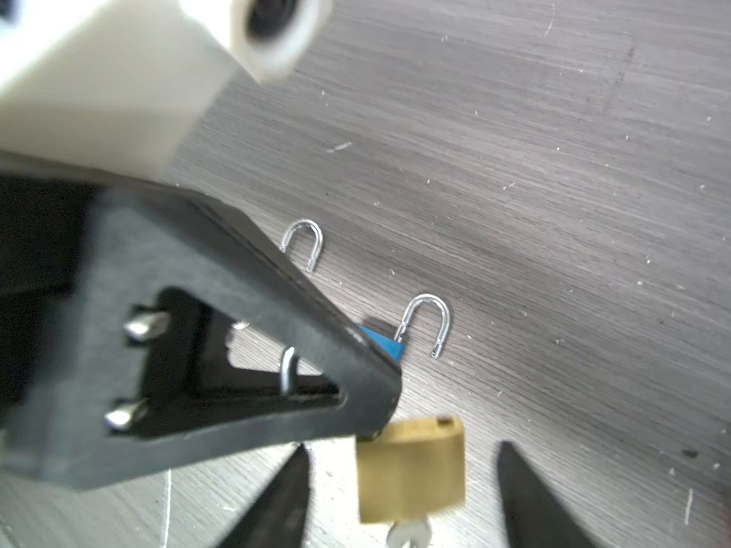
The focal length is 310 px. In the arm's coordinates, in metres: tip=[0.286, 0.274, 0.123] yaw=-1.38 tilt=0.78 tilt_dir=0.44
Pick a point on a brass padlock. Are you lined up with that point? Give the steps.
Brass padlock: at (412, 461)
Going straight down, the gripper lands at: (402, 458)
Gap right in the image ≈ 0.003 m
Gap up in the image ≈ 0.000 m
Image right, in the arm's axes = (cos(yaw), sin(yaw)) = (cos(-1.38), sin(-1.38)) = (0.190, -0.982)
Image up, in the arm's axes = (-sin(yaw), cos(yaw)) = (0.982, 0.190)
Move = gap right × image right + gap up × image up = 0.003 × (0.190, -0.982) + 0.000 × (0.982, 0.190) = (0.001, -0.003) m
New position = tip + move = (0.286, 0.274) + (0.001, -0.003) = (0.287, 0.271) m
Distance to move = √(0.001² + (-0.003)²) = 0.003 m
Lined up (within 0.02 m)? 0.003 < 0.02, so yes
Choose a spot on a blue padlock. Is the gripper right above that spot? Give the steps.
Blue padlock: at (427, 297)
Going straight down, the gripper lands at: (402, 458)
Gap right in the image ≈ -0.009 m, after correcting for the viewing angle (in raw pixels, the point is right of the landing spot)
Gap up in the image ≈ 0.071 m
Image right, in the arm's axes = (cos(yaw), sin(yaw)) = (cos(-1.38), sin(-1.38)) = (0.190, -0.982)
Image up, in the arm's axes = (-sin(yaw), cos(yaw)) = (0.982, 0.190)
Move = gap right × image right + gap up × image up = -0.009 × (0.190, -0.982) + 0.071 × (0.982, 0.190) = (0.068, 0.022) m
New position = tip + move = (0.286, 0.274) + (0.068, 0.022) = (0.354, 0.296) m
Distance to move = √(0.068² + 0.022²) = 0.071 m
Lined up (within 0.02 m)? 0.071 ≥ 0.02, so no
